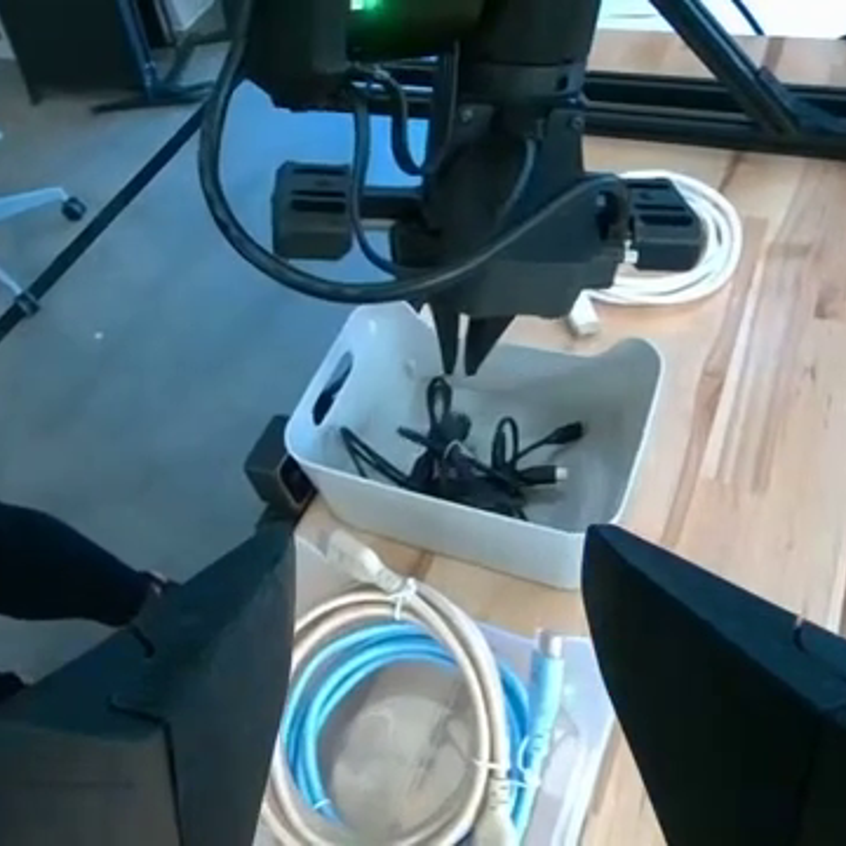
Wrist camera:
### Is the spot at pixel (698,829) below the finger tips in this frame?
Yes.

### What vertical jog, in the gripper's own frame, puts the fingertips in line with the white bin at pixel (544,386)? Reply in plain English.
The TCP, moving up or down in gripper coordinates to center on the white bin at pixel (544,386), needs to go 9.9 cm down.

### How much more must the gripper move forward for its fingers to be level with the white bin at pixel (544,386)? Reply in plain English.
Moving straight along its axis, the tool tip reaches the level of the white bin at pixel (544,386) after 38.8 cm.

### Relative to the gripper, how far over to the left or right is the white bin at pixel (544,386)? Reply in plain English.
In the left-right direction, the white bin at pixel (544,386) is displaced from the claw by 9.8 cm right.

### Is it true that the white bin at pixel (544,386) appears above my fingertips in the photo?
Yes.

